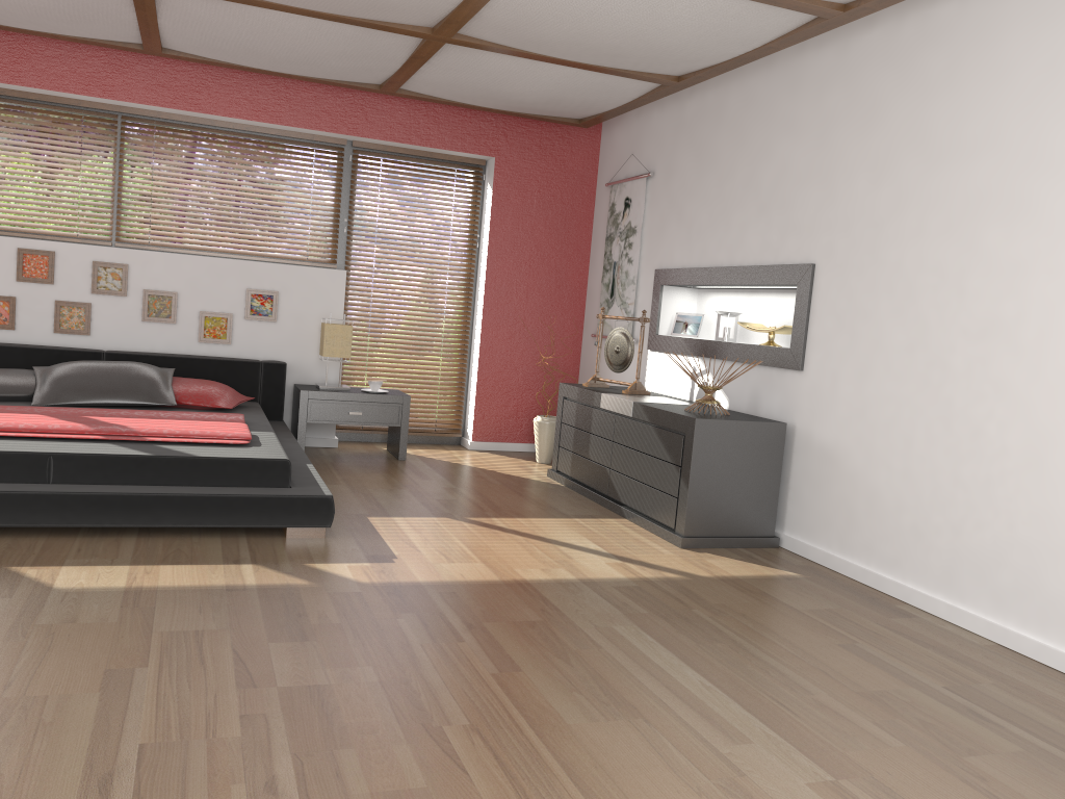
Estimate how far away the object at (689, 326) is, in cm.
569.1
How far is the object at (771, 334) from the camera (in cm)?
488.4
